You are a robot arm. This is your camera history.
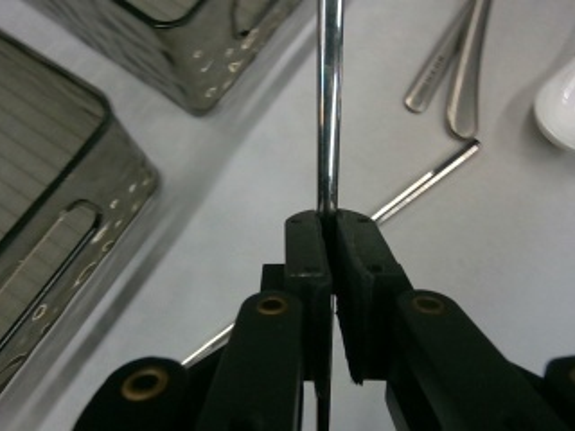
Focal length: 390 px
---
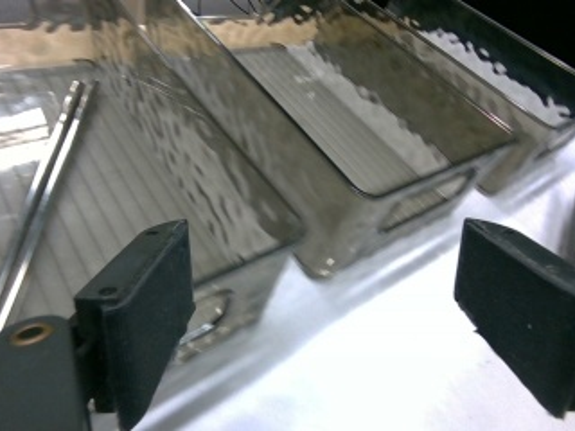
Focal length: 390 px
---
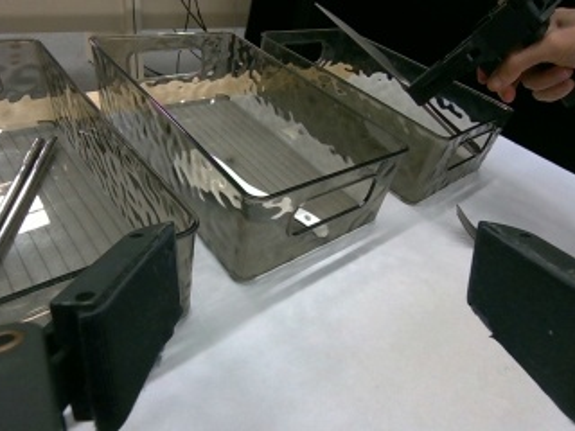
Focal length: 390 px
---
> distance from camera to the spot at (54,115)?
Roughly 35.5 centimetres.
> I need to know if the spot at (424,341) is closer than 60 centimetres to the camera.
Yes.
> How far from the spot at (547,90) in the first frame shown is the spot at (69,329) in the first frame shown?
About 28.7 centimetres.
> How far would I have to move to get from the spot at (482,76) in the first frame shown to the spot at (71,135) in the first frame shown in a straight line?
Roughly 23.6 centimetres.
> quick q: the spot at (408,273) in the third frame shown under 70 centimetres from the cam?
Yes.
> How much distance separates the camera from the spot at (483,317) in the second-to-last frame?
Somewhere near 8.9 centimetres.
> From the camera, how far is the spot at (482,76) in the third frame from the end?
Looks like 23.0 centimetres.
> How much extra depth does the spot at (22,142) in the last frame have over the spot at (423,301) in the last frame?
Approximately 5.3 centimetres.
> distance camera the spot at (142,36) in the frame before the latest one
About 22.2 centimetres from the camera.
